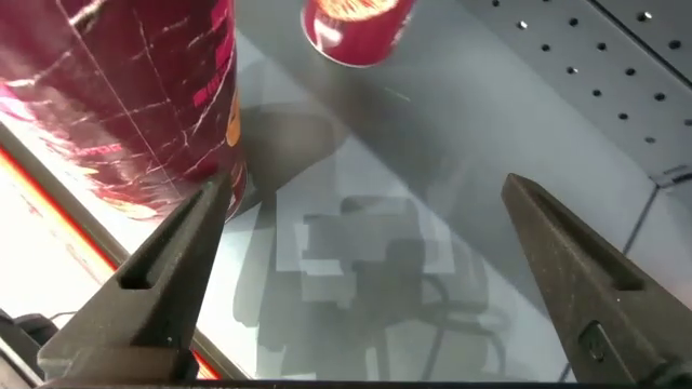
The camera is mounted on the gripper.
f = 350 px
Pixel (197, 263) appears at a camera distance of 9.1 centimetres.
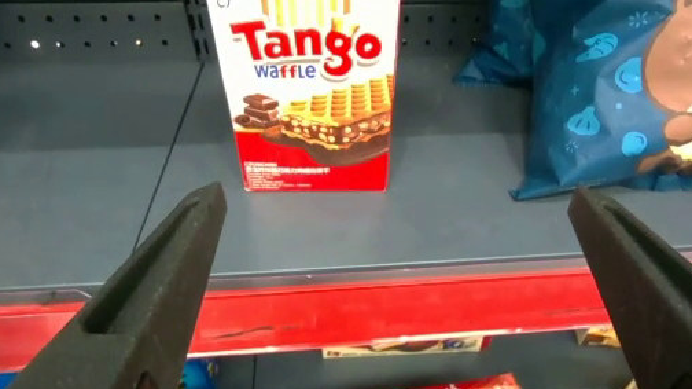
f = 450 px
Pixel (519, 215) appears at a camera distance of 29.3 centimetres.
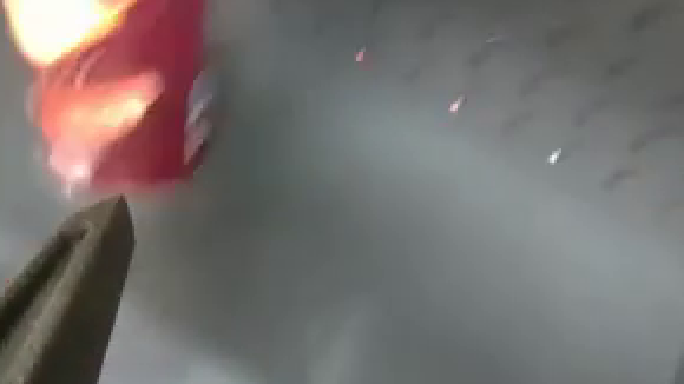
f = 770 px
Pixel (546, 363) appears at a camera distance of 30.6 centimetres.
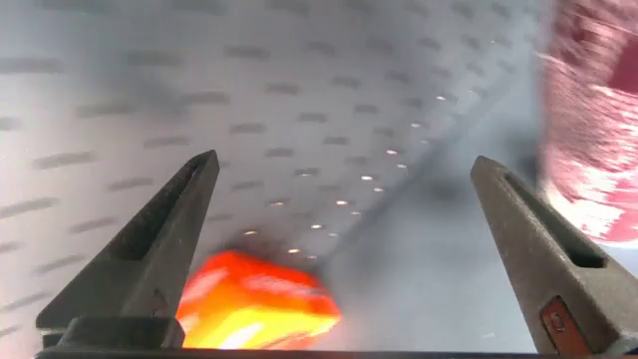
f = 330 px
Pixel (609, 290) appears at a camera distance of 7.1 centimetres.
